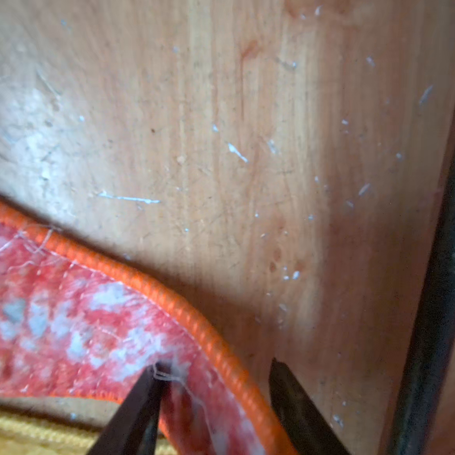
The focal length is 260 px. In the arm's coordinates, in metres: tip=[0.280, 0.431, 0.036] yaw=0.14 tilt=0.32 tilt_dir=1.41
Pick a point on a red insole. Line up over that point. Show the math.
Red insole: pixel (10, 292)
Going straight down, the gripper lands at: (217, 378)
Offset right in the image ≈ -0.074 m
Offset up in the image ≈ 0.029 m
Image right, in the arm's axes = (cos(yaw), sin(yaw)) = (cos(0.14), sin(0.14)) = (0.990, 0.140)
Image up, in the arm's axes = (-sin(yaw), cos(yaw)) = (-0.140, 0.990)
Move = offset right * image right + offset up * image up = -0.074 * (0.990, 0.140) + 0.029 * (-0.140, 0.990) = (-0.077, 0.018) m
New position = tip + move = (0.280, 0.431) + (-0.077, 0.018) = (0.203, 0.449) m
Length of the move = sqrt((-0.077)^2 + 0.018^2) = 0.079 m
Lined up to begin with (within 0.02 m)? 0.079 >= 0.02, so no
